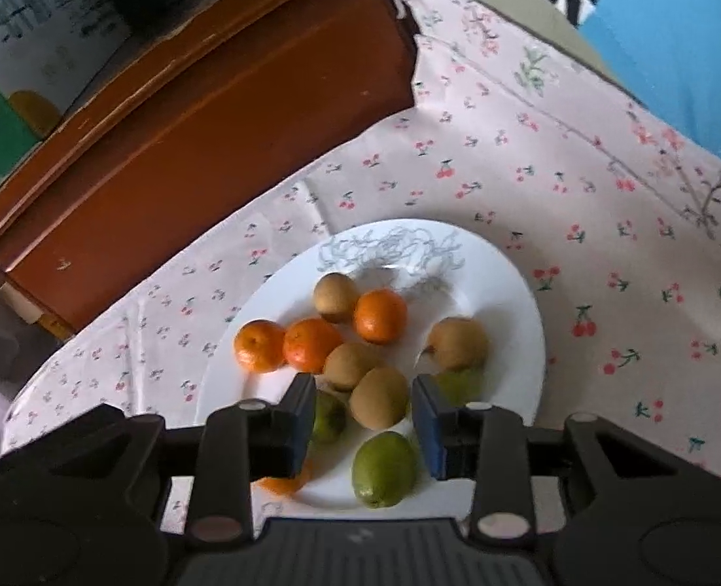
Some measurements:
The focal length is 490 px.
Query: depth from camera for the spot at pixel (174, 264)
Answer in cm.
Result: ~41.3 centimetres.
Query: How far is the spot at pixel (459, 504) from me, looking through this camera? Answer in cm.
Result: ~18.6 centimetres.
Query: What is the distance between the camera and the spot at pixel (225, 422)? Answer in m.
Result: ~0.089 metres.
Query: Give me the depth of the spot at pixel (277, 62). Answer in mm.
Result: ~333 millimetres.
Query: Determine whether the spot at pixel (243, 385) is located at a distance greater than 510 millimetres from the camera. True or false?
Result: False.
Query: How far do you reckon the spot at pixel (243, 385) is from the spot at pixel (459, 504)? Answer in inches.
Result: ~6.1 inches.
